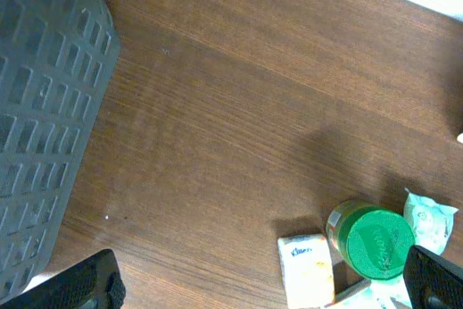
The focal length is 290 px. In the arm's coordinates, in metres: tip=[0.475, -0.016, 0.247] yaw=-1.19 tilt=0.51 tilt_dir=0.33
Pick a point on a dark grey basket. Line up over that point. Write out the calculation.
Dark grey basket: pixel (50, 44)
Spot straight below the gripper: (257, 201)
Gap right in the image ≈ -0.161 m
Gap up in the image ≈ 0.130 m
Image right, in the arm's axes = (cos(yaw), sin(yaw)) = (cos(-1.19), sin(-1.19)) = (0.372, -0.928)
Image up, in the arm's axes = (-sin(yaw), cos(yaw)) = (0.928, 0.372)
Move = gap right · image right + gap up · image up = -0.161 · (0.372, -0.928) + 0.130 · (0.928, 0.372) = (0.061, 0.198) m
New position = tip + move = (0.475, -0.016) + (0.061, 0.198) = (0.536, 0.182) m
Distance to move = √(0.061² + 0.198²) = 0.207 m
Lined up before the move (within 0.02 m)? 0.207 ≥ 0.02, so no
